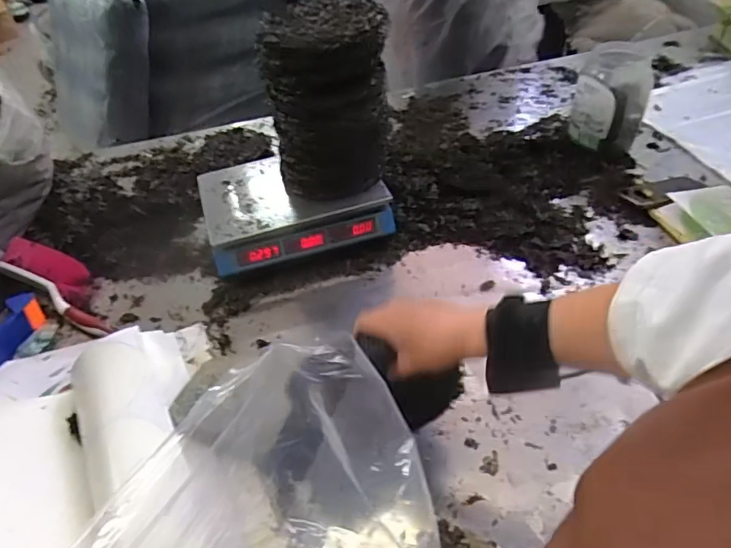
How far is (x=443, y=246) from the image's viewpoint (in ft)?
3.279

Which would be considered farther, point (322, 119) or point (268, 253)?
point (268, 253)

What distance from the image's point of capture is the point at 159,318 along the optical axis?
90.6cm

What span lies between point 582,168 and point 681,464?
988mm

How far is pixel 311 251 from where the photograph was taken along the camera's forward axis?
3.110 feet

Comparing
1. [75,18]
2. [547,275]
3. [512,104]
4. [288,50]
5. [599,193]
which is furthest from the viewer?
[75,18]

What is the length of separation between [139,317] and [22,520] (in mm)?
368

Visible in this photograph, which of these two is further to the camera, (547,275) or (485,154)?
(485,154)

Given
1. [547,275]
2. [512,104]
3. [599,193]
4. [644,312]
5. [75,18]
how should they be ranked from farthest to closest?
[75,18]
[512,104]
[599,193]
[547,275]
[644,312]

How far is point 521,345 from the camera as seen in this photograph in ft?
1.668

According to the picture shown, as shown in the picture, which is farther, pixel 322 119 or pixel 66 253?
pixel 66 253

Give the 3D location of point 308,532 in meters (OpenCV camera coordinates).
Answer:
(-0.069, 0.310, 0.637)

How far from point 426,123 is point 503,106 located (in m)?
0.222

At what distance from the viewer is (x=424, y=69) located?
4.745 ft

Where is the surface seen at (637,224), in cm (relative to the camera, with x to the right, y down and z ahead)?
(50.6, -9.4, 100.4)

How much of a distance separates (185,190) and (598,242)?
849mm

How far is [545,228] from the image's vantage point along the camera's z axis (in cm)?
99.5

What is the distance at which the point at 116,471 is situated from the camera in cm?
64.8

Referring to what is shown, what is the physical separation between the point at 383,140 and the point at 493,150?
31.1 centimetres

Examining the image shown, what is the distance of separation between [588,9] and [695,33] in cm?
44.6

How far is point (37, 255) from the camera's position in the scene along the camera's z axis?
95.6 centimetres

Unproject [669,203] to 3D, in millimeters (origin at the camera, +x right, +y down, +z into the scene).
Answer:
(557, -132, 990)

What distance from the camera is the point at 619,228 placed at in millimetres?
1002
